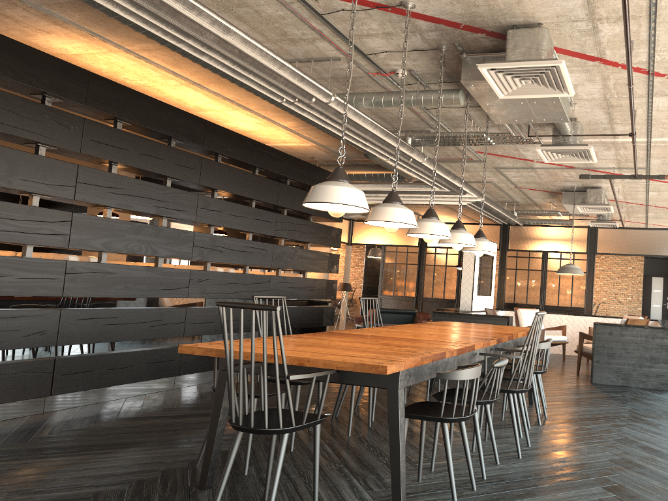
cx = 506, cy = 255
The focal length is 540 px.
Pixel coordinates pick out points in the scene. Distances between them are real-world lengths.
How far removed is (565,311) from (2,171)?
10.5 metres

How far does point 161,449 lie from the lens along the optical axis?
354 cm

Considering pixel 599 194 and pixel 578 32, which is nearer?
pixel 578 32

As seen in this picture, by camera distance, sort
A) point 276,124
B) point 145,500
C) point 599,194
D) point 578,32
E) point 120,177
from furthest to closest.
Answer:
point 599,194
point 276,124
point 120,177
point 578,32
point 145,500

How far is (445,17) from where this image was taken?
3914 mm

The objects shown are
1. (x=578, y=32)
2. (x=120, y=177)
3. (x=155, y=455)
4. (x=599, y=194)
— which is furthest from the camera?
(x=599, y=194)

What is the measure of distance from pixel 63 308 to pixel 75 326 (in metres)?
0.17

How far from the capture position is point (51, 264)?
419 cm

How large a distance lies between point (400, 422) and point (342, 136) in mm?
1578

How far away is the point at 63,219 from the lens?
14.0ft

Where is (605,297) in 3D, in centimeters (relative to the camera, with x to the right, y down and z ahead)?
(298, 124, 1631)

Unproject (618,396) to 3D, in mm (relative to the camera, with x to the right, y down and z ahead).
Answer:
(1354, 1688, 6497)

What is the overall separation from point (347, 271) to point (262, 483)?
10.4m

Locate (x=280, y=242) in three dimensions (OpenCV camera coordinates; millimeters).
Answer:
(-2923, -176, 7019)

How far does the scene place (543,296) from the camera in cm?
1299

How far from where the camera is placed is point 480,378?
7.29 metres

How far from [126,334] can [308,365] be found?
3.37m

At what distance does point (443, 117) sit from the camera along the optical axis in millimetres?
6176

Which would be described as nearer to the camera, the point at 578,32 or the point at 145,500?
the point at 145,500

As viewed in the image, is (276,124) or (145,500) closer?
(145,500)

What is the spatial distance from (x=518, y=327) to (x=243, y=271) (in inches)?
132

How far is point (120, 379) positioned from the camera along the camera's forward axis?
15.7ft

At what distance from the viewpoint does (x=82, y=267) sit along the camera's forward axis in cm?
442
